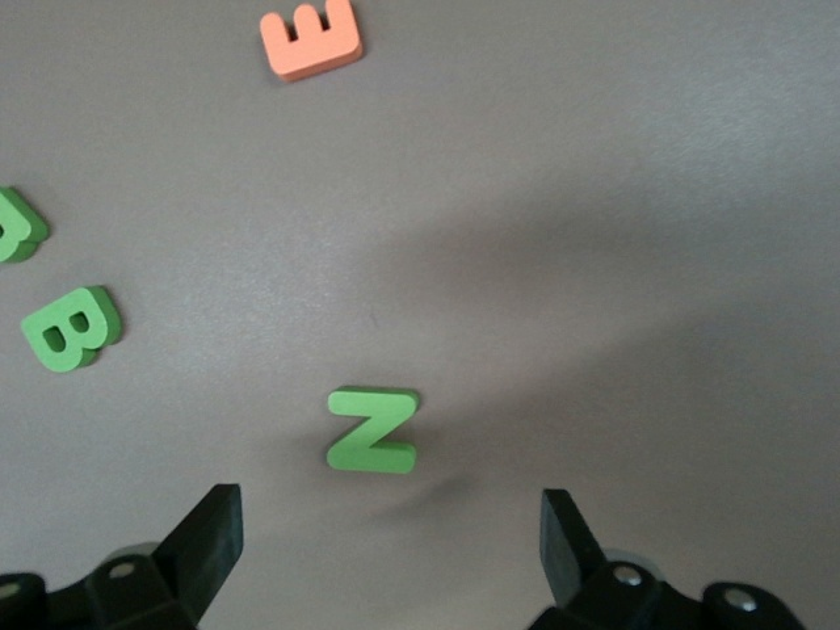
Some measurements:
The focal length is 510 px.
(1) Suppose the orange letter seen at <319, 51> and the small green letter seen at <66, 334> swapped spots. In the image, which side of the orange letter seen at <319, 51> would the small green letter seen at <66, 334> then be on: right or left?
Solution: right
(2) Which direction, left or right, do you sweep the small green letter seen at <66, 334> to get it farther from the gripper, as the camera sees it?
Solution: left
